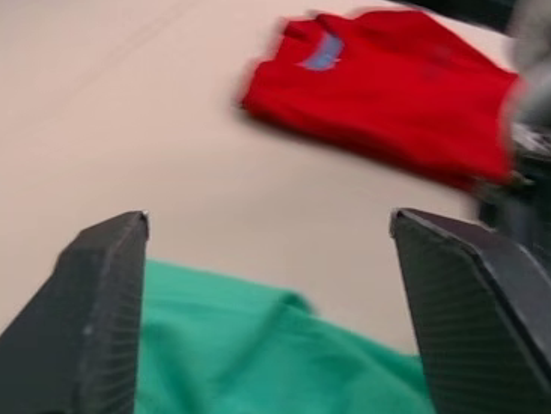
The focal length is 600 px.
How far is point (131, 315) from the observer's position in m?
0.077

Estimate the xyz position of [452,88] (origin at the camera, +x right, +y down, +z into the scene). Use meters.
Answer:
(0.139, -0.095, 0.483)

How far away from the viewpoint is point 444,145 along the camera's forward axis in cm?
40.5

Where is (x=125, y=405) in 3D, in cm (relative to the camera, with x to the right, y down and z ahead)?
(-1.8, 2.4, 7.1)

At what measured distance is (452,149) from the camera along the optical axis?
40.4 centimetres

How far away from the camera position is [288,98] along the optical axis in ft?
1.370

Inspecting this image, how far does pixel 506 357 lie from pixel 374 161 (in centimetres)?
33.4

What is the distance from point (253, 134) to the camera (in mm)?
391

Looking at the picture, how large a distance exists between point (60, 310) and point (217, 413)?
16.2cm

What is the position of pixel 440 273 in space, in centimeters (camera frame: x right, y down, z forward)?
(2.2, 0.9, 8.4)

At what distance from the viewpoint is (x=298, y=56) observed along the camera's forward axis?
48.2cm

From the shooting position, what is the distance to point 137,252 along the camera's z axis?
0.085 m

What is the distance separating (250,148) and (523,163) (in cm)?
22.0

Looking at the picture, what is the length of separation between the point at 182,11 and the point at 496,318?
19.70 inches

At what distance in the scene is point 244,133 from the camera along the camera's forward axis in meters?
0.391

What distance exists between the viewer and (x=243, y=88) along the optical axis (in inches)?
17.12
